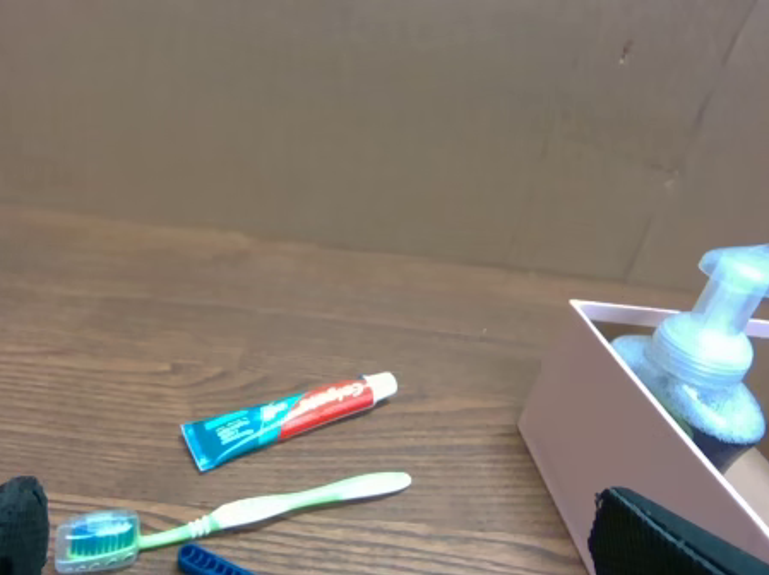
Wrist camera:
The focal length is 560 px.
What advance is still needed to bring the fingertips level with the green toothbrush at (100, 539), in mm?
The green toothbrush at (100, 539) is 107mm ahead.
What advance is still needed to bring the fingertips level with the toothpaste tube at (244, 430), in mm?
The toothpaste tube at (244, 430) is 196mm ahead.
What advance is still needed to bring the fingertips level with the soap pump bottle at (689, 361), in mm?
The soap pump bottle at (689, 361) is 162mm ahead.
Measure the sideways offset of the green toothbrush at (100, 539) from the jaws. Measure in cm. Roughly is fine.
About 10cm to the left.
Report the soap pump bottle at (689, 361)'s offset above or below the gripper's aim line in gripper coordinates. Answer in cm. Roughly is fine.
You'd move 7cm down.
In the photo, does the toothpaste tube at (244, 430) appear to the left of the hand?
yes
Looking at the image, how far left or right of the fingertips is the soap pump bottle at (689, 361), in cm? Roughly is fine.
About 18cm to the right, I think.
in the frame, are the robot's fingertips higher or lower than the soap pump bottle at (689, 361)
In the frame, the robot's fingertips appear lower than the soap pump bottle at (689, 361).
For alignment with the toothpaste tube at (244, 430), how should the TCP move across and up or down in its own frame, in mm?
You'd move 48mm to the left and 139mm down.
